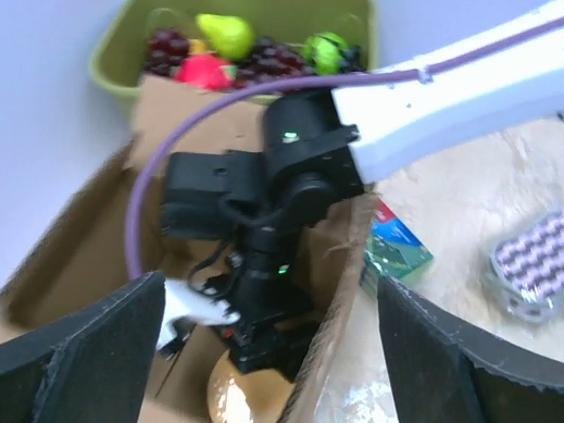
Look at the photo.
### Depth of the spot at pixel 248,58 from the viewer (meters)?
0.72

### Find the distance between the spot at pixel 180,328 and the camera. Use meters.
0.33

### Of the spot at pixel 57,291 and the spot at pixel 533,297, which one is farther from the camera?
spot at pixel 533,297

### Camera distance of the spot at pixel 295,233 (meters)?
0.34

